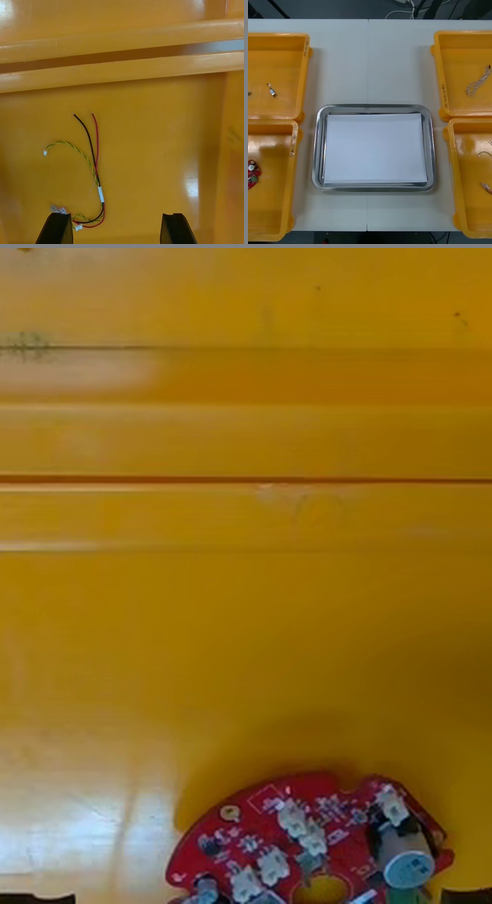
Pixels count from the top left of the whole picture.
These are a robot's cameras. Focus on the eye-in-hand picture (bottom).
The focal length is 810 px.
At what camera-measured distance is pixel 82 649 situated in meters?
0.245

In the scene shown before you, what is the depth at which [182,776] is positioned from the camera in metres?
0.261

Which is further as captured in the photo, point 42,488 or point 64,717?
point 64,717

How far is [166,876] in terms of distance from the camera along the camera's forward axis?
260 millimetres

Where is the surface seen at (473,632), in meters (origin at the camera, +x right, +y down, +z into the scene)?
(0.069, 0.017, 0.243)

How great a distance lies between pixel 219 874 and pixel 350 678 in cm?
7.5

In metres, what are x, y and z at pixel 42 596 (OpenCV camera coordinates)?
(-0.060, 0.006, 0.238)

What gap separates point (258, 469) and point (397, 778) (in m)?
0.142

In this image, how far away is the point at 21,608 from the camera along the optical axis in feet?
0.786

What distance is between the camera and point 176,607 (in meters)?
0.239

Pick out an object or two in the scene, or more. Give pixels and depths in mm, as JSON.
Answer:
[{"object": "circuit board", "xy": [309, 874], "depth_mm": 261}]

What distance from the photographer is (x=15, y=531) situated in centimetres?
16.5

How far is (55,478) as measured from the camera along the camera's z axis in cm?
16.1

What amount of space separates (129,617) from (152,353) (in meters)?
0.077

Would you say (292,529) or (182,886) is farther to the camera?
(182,886)

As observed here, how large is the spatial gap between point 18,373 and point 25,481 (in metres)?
0.046

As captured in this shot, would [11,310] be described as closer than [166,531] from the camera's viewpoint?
No

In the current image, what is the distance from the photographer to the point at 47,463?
16.0 centimetres
